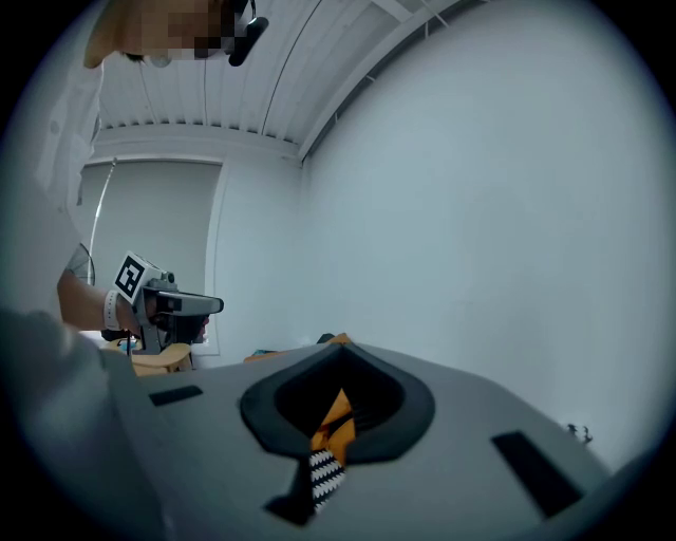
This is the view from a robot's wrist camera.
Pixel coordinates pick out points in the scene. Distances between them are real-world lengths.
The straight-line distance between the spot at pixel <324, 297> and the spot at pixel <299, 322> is 69 cm.
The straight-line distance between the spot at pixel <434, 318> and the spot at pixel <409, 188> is 57 cm.
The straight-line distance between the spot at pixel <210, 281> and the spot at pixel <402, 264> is 170 cm.
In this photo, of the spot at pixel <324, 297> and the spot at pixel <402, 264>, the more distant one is the spot at pixel <324, 297>.
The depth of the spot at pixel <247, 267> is 152 cm.
